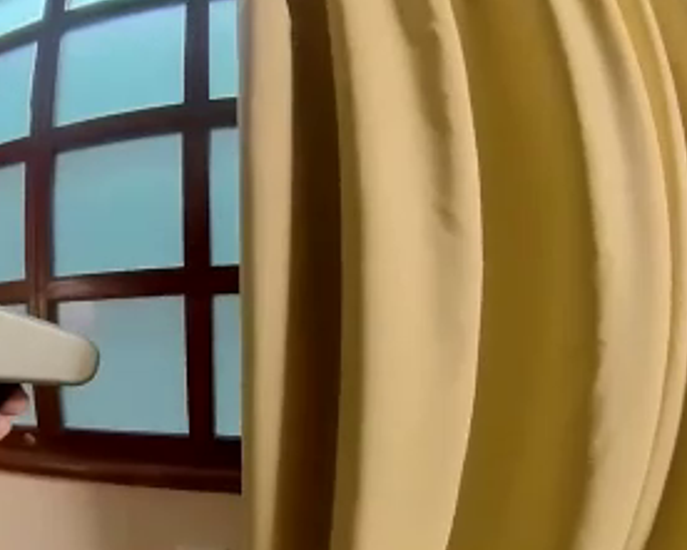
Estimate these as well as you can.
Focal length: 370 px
How far away from the viewer does pixel column 357, row 484 sit? Estimated at 334 millimetres.
Between pixel column 543, row 421 and pixel column 215, row 399, what's closest to the camera? It looks like pixel column 543, row 421 is nearer.
distance from camera to pixel column 235, row 342? Its depth is about 514 millimetres.
What's the camera's distance to pixel column 421, row 469? Depth: 361 millimetres.
Hey, which is nearer the camera, pixel column 133, row 88 or pixel column 265, row 362? Going with pixel column 265, row 362.
Checking: how far is pixel column 543, row 421 from pixel column 357, row 484? roughly 243 millimetres
